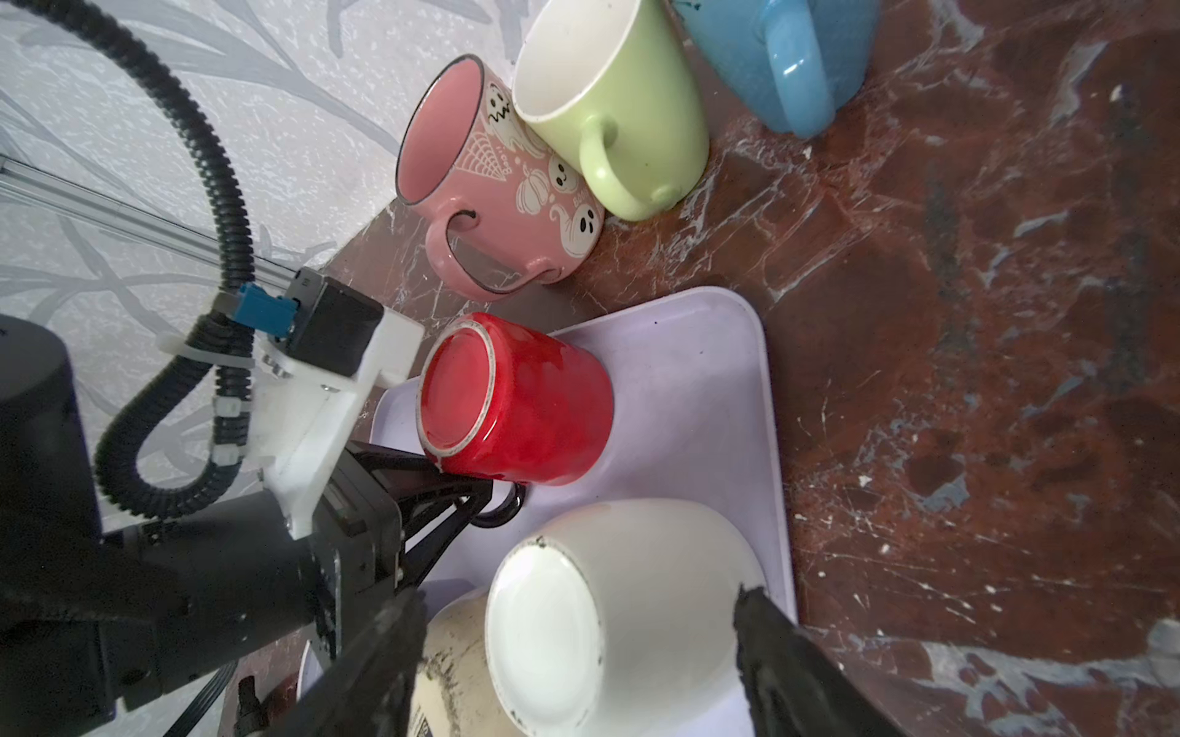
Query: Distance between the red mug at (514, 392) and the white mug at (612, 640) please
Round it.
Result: about 4 inches
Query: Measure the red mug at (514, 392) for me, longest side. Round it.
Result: about 4 inches
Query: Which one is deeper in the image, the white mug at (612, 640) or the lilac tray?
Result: the lilac tray
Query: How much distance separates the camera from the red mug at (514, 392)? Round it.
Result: about 8 inches
